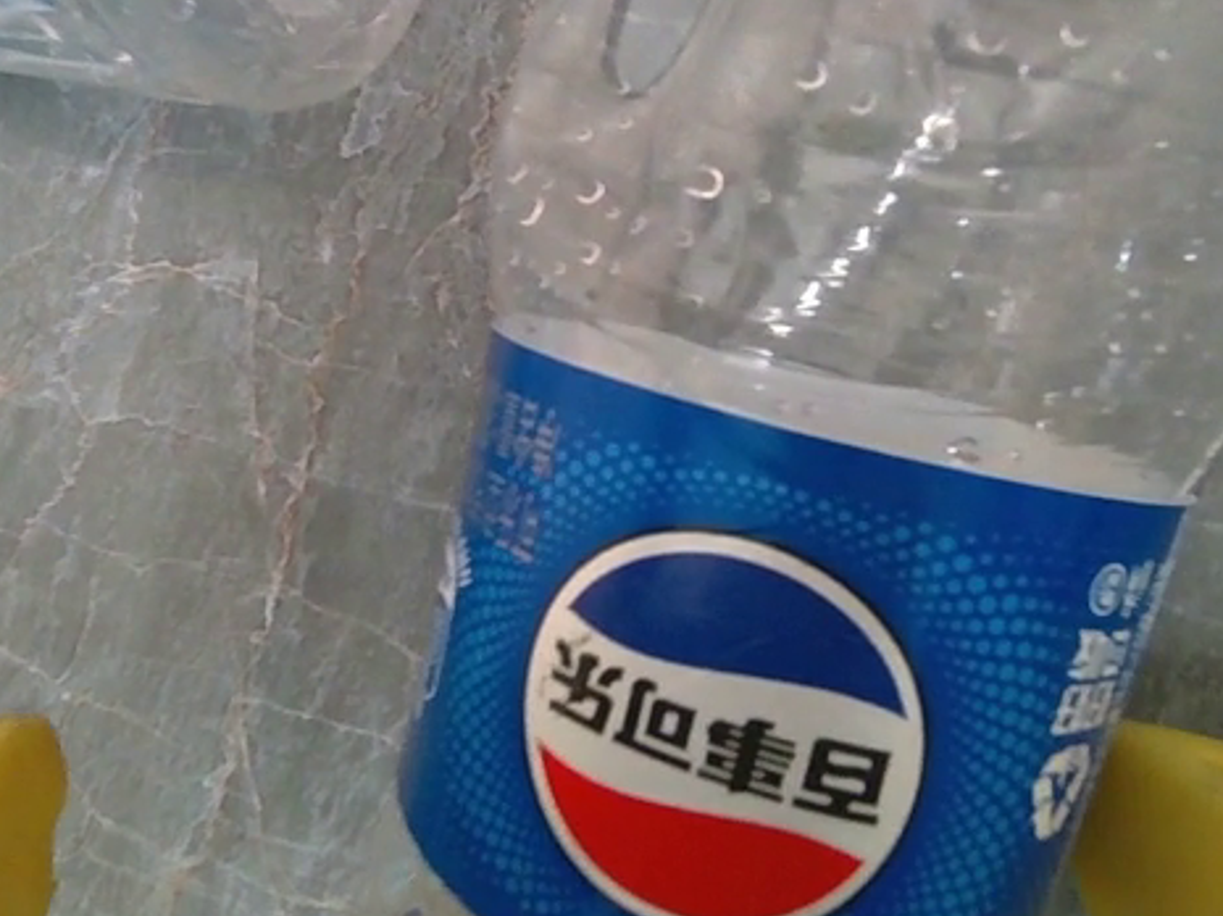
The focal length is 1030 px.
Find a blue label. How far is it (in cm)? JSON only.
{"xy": [774, 696], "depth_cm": 6.4}
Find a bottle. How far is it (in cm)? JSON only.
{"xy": [669, 780], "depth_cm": 6.6}
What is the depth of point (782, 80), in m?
0.125
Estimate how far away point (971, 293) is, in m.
0.114
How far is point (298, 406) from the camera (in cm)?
14.8
